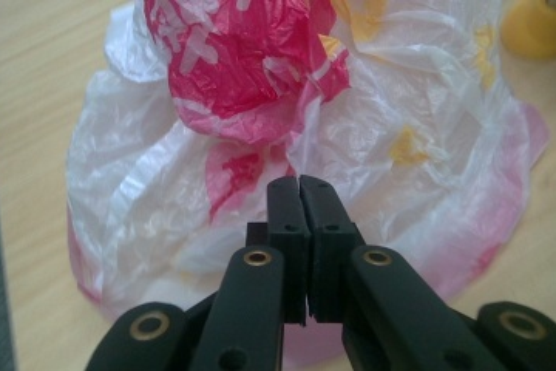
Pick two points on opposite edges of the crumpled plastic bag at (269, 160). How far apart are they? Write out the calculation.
Physical size: about 23.9 cm
Edges: (67, 160), (535, 160)
Size in the image = 535 - 67 = 468 px
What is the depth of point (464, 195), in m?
0.141
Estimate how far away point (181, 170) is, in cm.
15.7
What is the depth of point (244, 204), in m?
0.149
